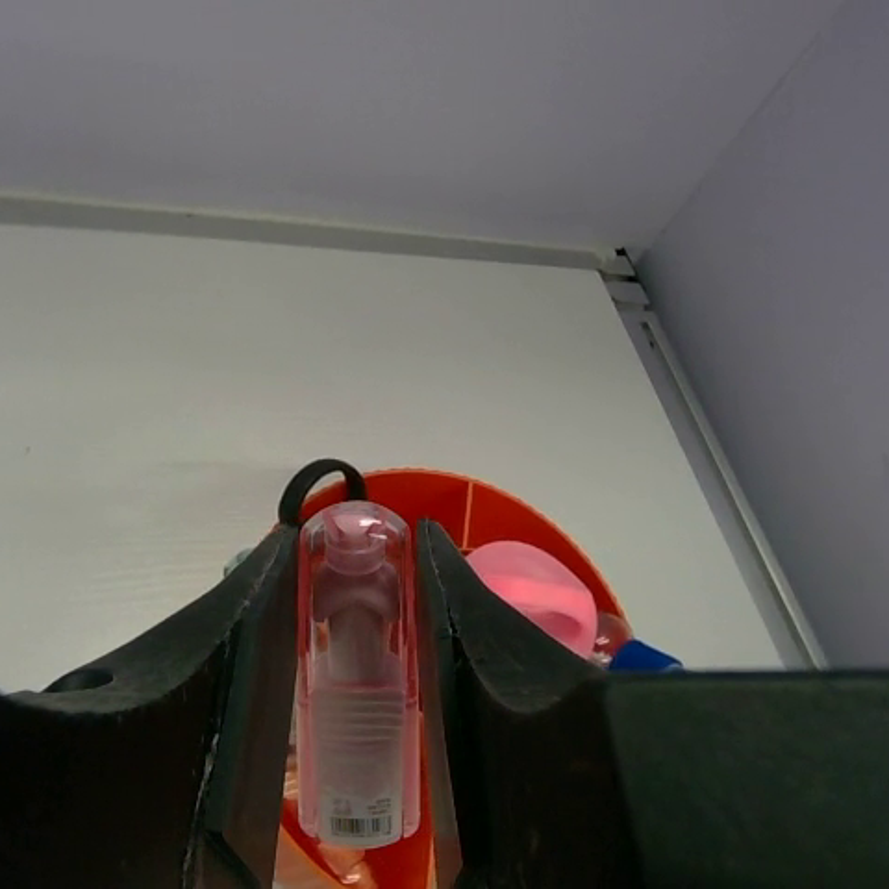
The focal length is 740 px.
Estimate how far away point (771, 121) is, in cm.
48.1
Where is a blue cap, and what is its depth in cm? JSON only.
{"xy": [636, 656], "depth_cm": 23.6}
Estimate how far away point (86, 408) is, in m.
0.35
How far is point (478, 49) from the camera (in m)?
0.41
